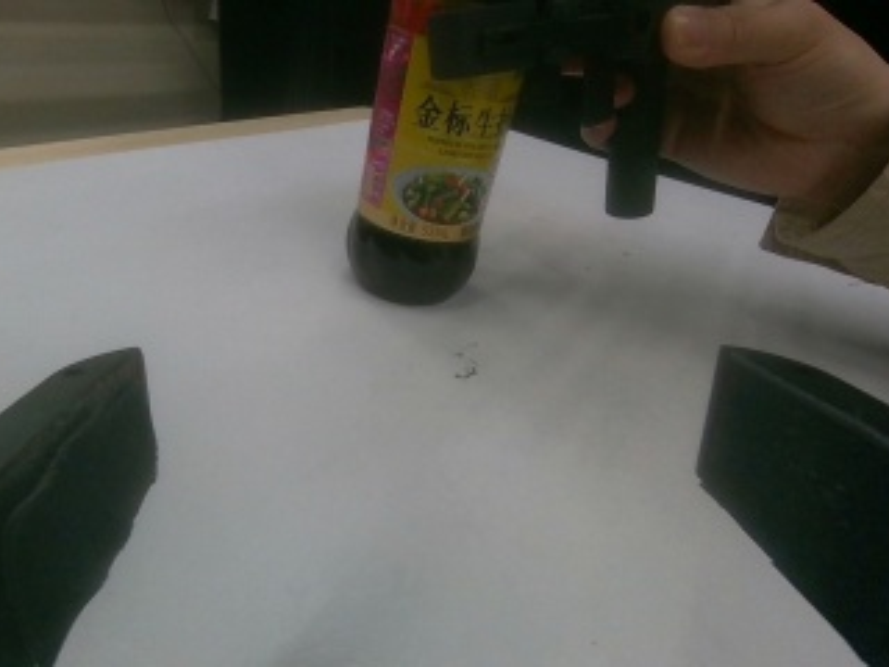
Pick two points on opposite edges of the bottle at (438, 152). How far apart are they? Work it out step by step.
True span ≈ 5.5 cm
Opposite edges: (371, 140), (496, 164)
Span in the image = √((496 - 371)² + (164 - 140)²) = 127 px
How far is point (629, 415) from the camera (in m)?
0.242
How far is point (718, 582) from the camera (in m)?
0.178
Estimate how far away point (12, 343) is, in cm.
22.6
